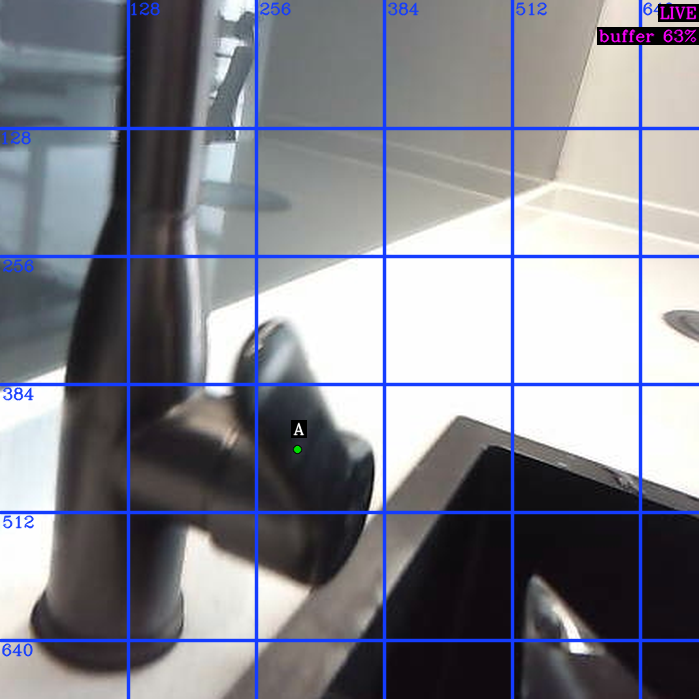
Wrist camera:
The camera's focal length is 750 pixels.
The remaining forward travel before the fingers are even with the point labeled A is 5 cm.
